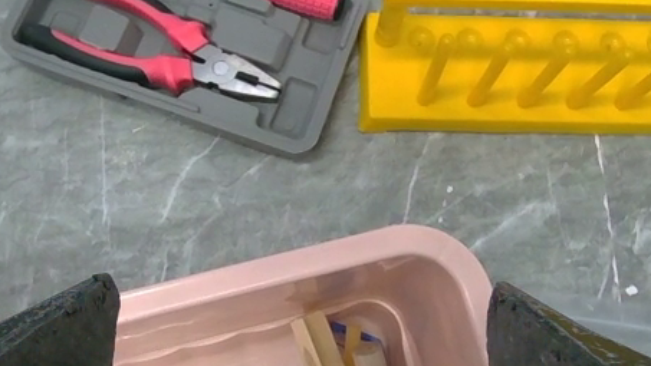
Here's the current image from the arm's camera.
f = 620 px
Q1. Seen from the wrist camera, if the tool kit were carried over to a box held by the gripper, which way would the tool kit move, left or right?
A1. Right.

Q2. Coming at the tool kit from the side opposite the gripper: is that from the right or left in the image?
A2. Left.

